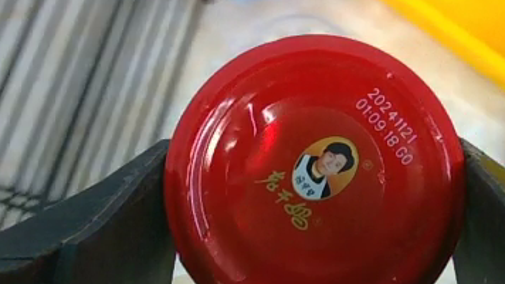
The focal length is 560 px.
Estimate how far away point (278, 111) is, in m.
0.12
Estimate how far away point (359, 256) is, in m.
0.12
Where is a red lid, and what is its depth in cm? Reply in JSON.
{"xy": [315, 152], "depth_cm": 11.8}
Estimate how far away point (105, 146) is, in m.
0.48
